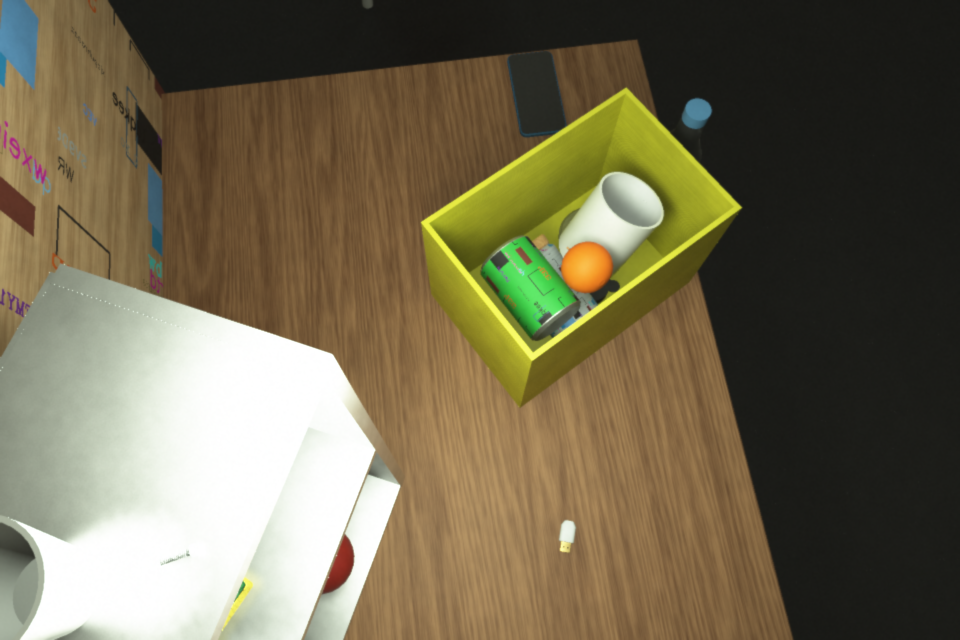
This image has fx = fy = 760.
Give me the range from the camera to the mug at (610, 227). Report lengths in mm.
892

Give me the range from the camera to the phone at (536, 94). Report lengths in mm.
1157

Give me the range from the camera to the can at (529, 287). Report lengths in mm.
880

